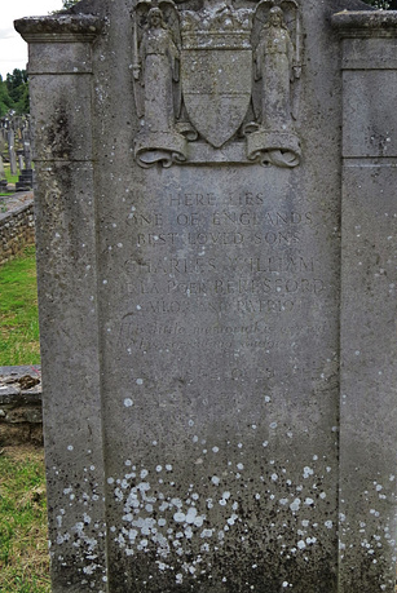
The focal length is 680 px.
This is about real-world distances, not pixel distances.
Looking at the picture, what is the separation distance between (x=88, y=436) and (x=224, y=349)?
2.37 ft

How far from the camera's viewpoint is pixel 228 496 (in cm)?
317

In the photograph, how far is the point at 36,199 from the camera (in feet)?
9.59

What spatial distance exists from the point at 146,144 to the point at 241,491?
162 centimetres

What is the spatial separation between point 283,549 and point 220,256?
1.40 meters

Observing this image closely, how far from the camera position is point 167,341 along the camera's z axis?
306 centimetres

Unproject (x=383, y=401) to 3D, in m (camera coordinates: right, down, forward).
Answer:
(0.82, 0.46, 3.02)

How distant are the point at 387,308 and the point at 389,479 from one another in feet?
2.60

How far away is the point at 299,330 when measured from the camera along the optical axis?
3028 millimetres

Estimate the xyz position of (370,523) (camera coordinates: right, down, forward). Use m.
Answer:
(0.78, 1.04, 3.12)

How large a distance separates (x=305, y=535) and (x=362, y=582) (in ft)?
1.09

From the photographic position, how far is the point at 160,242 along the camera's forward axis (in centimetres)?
297

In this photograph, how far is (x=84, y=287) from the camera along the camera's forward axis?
2.97 metres

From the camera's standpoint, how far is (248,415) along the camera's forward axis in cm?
311

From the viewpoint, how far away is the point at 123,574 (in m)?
3.23

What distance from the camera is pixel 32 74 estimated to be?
112 inches

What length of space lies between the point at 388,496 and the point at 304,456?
0.42 meters

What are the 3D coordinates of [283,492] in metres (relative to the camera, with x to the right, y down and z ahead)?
(0.39, 0.90, 3.16)
